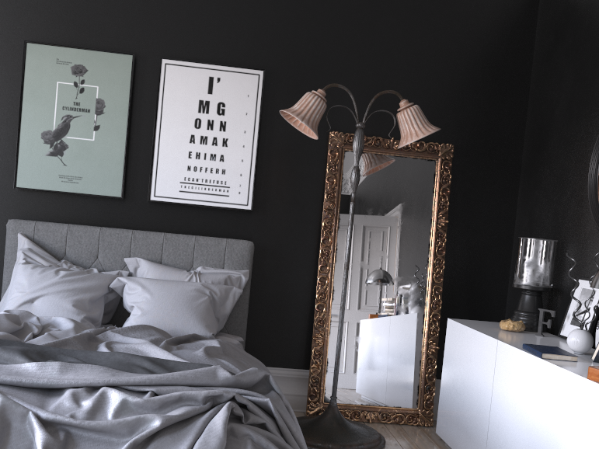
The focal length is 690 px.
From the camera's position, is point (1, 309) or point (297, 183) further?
point (297, 183)

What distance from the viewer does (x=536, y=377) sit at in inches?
137

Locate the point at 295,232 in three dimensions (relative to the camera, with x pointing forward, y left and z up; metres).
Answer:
(5.34, 0.03, -0.06)

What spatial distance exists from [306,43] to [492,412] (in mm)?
3036

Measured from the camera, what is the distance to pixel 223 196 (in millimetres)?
5234

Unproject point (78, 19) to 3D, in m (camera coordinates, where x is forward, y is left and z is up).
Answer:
(5.17, 1.63, 1.51)

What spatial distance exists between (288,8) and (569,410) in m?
3.58

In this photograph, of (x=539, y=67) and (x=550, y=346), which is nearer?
(x=550, y=346)

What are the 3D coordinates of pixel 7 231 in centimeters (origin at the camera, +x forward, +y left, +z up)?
(498, 211, -5)

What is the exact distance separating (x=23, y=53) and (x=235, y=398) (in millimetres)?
3469

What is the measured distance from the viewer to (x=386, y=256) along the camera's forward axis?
5.31 meters

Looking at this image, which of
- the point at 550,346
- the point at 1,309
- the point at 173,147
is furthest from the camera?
the point at 173,147

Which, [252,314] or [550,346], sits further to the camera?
[252,314]

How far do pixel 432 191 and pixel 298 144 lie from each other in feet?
3.62

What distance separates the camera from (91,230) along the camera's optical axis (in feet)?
16.5

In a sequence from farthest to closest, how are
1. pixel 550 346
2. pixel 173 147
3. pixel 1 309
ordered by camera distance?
pixel 173 147 → pixel 1 309 → pixel 550 346

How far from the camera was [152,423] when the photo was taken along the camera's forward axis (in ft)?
8.50

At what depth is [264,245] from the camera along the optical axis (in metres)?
5.31

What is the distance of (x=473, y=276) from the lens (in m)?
5.49

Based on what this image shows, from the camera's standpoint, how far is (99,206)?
518 cm

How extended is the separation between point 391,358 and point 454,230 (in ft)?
3.72

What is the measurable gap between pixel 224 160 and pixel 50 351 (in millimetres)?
2346

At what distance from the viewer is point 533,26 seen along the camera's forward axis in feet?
18.1
